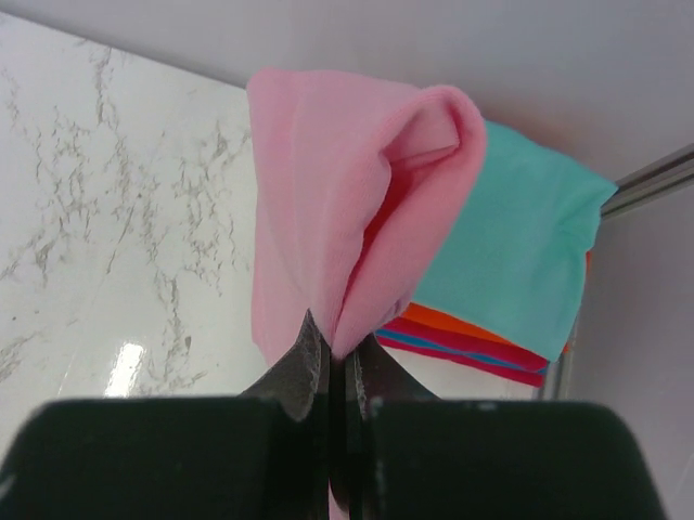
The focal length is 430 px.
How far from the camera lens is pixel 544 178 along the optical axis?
0.425 metres

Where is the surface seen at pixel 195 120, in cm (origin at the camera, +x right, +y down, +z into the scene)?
(-18.5, -17.4, 52.3)

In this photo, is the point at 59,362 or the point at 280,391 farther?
the point at 59,362

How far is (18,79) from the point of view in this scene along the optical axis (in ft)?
1.657

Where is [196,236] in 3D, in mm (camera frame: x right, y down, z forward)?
(-173, -28, 495)

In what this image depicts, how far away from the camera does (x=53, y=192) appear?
1.587 ft

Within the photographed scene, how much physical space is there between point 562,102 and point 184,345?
1.556ft

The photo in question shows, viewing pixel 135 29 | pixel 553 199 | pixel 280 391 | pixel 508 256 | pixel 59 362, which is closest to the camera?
pixel 280 391

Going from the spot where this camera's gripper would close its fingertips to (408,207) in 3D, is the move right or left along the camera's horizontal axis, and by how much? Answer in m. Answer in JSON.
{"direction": "right", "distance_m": 0.018}

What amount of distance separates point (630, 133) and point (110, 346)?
603 millimetres

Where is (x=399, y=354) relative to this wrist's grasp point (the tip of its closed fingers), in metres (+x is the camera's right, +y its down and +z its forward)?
(0.066, 0.089, 0.348)

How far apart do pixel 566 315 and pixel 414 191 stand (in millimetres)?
362

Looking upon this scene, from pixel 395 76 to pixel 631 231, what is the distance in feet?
1.148

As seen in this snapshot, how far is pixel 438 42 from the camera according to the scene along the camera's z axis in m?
0.397

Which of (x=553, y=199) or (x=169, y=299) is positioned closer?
(x=553, y=199)

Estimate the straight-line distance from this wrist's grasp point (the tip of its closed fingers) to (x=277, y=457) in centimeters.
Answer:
10.9

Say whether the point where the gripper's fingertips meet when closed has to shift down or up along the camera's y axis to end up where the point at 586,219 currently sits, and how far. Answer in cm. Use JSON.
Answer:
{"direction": "up", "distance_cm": 6.2}

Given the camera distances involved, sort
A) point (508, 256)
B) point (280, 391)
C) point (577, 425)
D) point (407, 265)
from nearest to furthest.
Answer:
point (577, 425) → point (280, 391) → point (407, 265) → point (508, 256)

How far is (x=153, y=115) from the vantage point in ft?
1.698

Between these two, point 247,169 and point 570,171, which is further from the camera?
point 247,169

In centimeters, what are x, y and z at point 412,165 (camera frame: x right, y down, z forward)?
(1.7, -2.5, 10.9)

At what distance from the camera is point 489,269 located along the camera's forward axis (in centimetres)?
38.8

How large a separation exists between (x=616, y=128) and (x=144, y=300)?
544mm

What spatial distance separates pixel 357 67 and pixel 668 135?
33.2 centimetres

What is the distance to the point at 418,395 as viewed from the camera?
7.7cm

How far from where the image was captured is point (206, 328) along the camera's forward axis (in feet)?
1.559

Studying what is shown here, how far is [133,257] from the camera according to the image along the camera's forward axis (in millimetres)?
481
